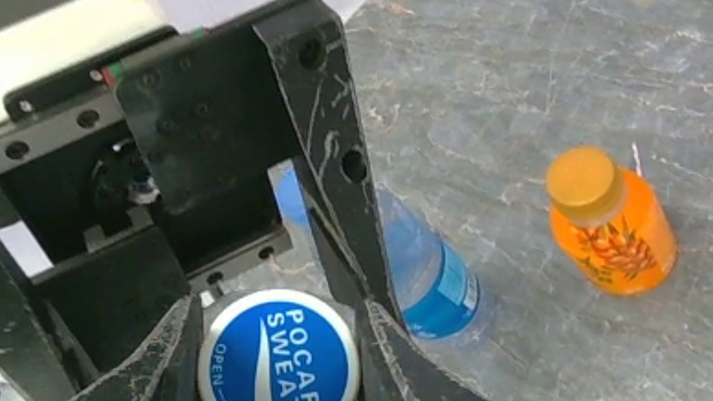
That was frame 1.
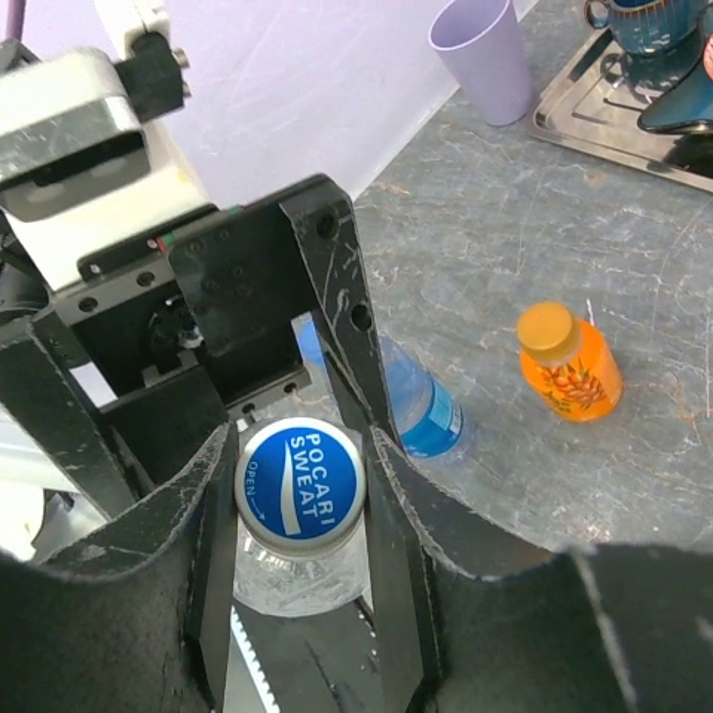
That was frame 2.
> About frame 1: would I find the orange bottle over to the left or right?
Right
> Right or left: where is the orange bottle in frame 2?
Right
